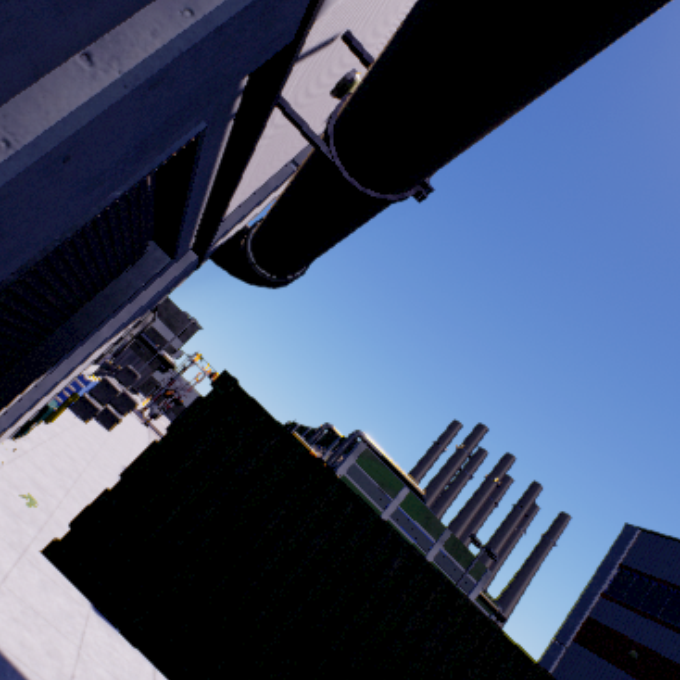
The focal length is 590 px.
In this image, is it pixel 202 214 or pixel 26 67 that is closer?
pixel 26 67

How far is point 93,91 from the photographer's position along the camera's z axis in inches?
93.3

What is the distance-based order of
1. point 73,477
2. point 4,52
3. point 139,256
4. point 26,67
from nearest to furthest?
point 4,52 < point 26,67 < point 139,256 < point 73,477

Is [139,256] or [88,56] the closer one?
[88,56]

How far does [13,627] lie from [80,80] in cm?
661

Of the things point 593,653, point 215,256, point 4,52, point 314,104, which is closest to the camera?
point 4,52

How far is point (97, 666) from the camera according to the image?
7.62m

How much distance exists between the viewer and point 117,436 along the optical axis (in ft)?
99.1

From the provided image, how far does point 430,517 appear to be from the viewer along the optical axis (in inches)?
2971

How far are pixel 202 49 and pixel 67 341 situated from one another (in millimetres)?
6968

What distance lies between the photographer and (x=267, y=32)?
3162mm

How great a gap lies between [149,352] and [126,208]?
6347 cm

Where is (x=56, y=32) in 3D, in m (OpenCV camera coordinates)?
(-1.02, -1.12, 2.13)

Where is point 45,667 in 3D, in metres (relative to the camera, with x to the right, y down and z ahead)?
(-3.13, 3.48, 6.63)

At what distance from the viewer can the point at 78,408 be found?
24.9m

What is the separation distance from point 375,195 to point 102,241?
3.07m

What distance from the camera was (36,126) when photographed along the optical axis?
2299mm

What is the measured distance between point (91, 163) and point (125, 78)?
543mm

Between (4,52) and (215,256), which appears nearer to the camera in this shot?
(4,52)

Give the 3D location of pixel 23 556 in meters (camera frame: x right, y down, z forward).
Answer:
(-4.41, 2.99, 8.61)

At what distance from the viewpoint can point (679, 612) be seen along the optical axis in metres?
27.5

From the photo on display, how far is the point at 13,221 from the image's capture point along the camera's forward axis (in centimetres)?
268

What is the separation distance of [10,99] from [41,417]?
13.3m
